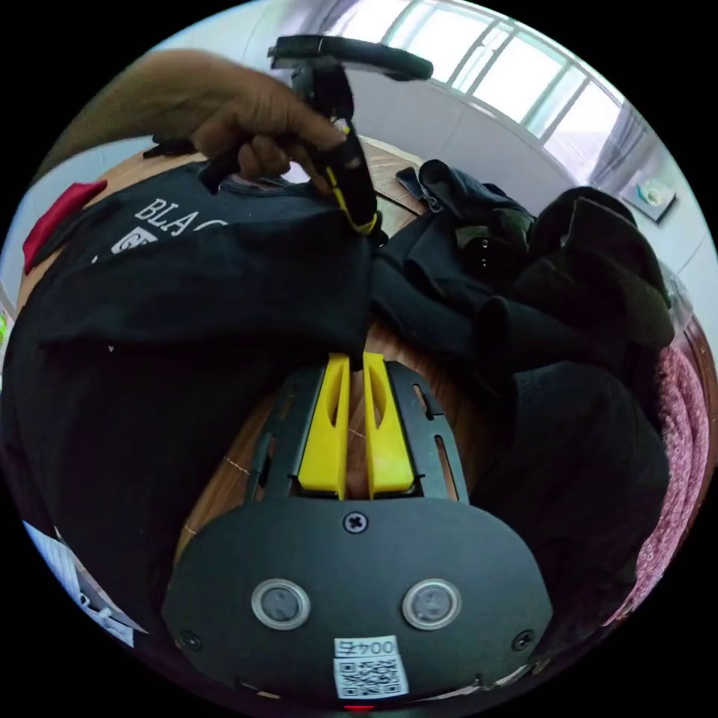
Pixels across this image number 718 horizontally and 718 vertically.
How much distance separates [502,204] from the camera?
310 millimetres

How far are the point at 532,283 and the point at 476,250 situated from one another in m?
0.131

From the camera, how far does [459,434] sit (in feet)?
0.696

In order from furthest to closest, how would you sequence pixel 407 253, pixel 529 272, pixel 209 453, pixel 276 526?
pixel 407 253, pixel 529 272, pixel 209 453, pixel 276 526

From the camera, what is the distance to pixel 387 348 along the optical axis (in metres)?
0.228

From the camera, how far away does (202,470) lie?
4.99 inches

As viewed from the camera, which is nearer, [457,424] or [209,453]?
[209,453]

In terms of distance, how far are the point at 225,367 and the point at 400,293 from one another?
201mm

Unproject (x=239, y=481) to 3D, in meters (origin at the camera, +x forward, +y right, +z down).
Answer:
(0.137, -0.093, 0.093)

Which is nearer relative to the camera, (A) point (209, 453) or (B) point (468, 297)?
(A) point (209, 453)

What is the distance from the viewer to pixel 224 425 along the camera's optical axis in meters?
0.144

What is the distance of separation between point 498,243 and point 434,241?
11.1cm

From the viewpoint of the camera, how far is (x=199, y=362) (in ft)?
0.476

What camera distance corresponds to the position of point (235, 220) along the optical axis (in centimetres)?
23.1

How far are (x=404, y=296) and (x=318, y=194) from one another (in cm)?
24.5

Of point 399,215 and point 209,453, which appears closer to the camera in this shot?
point 209,453

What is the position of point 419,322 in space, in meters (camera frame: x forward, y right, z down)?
(0.229, 0.073, -0.047)

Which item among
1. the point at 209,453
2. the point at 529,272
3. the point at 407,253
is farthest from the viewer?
the point at 407,253

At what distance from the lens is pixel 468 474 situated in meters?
0.195

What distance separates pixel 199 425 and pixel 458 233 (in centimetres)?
48.7

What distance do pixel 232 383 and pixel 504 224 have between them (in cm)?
46.1

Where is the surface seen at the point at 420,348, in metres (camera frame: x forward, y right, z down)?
(0.236, 0.075, -0.019)

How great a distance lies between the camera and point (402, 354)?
0.230m
